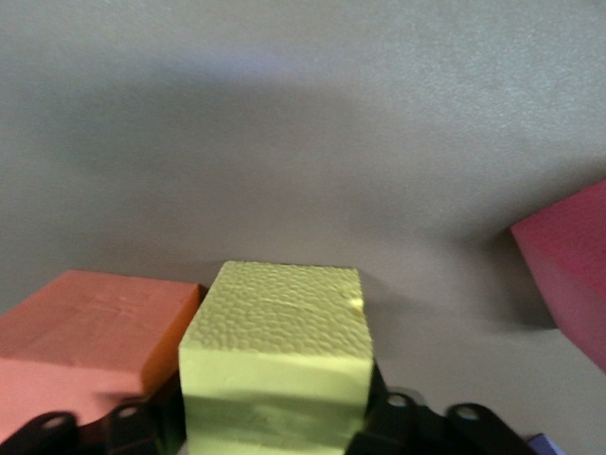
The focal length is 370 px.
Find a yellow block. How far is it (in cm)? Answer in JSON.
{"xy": [279, 350], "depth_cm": 10.3}
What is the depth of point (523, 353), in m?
0.168
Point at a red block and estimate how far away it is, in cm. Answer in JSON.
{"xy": [567, 266], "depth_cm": 11.2}
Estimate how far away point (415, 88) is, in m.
0.132
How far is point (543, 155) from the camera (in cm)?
13.8
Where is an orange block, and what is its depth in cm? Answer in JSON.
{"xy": [84, 340], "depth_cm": 12.6}
